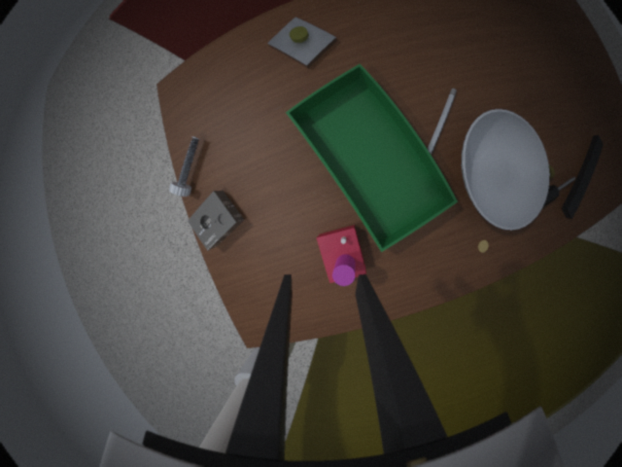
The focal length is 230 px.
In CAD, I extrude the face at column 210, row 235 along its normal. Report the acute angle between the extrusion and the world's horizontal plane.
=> approximately 90°
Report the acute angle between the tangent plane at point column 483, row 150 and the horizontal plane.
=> approximately 6°
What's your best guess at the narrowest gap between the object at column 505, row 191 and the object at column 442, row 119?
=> approximately 4.0 centimeters
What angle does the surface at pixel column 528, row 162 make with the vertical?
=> approximately 43°
